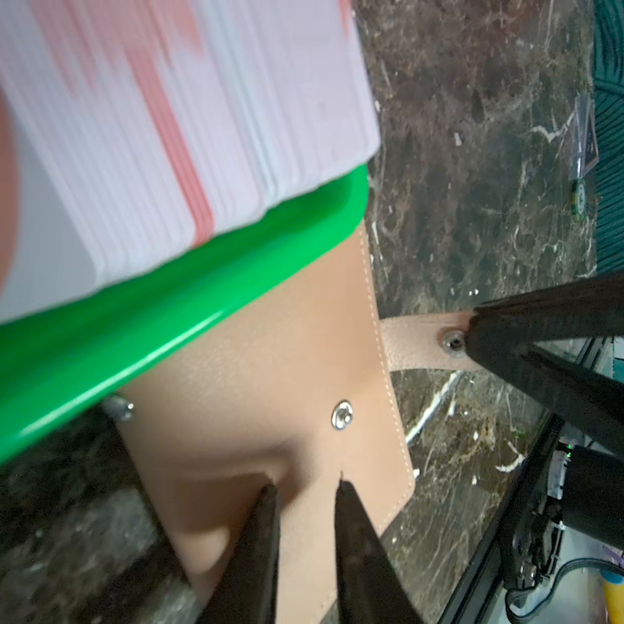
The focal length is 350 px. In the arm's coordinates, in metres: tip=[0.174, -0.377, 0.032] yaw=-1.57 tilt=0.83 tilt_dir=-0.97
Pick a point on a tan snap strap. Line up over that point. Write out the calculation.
Tan snap strap: pixel (420, 345)
Spot straight below the gripper: (300, 498)
Offset right in the image ≈ 0.043 m
Offset up in the image ≈ 0.037 m
Image right, in the arm's axes = (cos(yaw), sin(yaw)) = (cos(-1.57), sin(-1.57)) = (0.001, -1.000)
Image up, in the arm's axes = (-sin(yaw), cos(yaw)) = (1.000, 0.001)
Move = offset right · image right + offset up · image up = 0.043 · (0.001, -1.000) + 0.037 · (1.000, 0.001) = (0.037, -0.043) m
Target = tip + move = (0.174, -0.377) + (0.037, -0.043) = (0.211, -0.420) m
Distance to move = √(0.037² + (-0.043)²) = 0.057 m
Lined up to begin with (within 0.02 m)? 0.057 ≥ 0.02, so no
